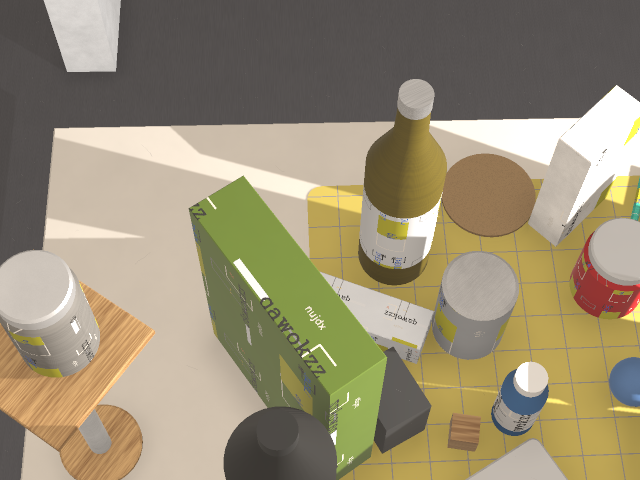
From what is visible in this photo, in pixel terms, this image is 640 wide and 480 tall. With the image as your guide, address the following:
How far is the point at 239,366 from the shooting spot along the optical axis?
1.140 m

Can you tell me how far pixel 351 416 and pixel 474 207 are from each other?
375mm

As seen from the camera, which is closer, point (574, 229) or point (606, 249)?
point (606, 249)

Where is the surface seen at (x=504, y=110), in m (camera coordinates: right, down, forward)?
(0.394, -0.277, 2.401)

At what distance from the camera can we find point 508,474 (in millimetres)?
1089

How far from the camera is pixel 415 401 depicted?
1.057 meters

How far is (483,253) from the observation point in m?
1.089

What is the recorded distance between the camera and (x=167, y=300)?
1185mm

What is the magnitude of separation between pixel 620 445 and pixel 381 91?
141.7cm

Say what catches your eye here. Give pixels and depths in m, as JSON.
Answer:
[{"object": "jar", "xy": [47, 314], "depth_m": 0.770}, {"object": "box", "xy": [585, 165], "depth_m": 1.070}]

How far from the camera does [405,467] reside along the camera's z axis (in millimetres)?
1104

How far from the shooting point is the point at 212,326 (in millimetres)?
1172

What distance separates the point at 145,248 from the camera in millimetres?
1213

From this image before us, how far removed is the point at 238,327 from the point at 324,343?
0.173 m

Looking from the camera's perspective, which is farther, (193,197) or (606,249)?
(193,197)

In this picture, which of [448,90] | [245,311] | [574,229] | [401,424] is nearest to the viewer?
[245,311]

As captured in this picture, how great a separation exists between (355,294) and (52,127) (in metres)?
1.400

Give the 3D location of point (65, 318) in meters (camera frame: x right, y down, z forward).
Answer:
(-0.178, 0.055, 0.788)
